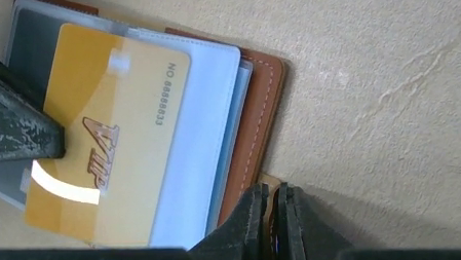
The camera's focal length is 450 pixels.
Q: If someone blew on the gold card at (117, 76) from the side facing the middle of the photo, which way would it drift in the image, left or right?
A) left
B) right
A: A
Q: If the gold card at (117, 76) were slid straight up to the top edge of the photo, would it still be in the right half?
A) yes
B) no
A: B
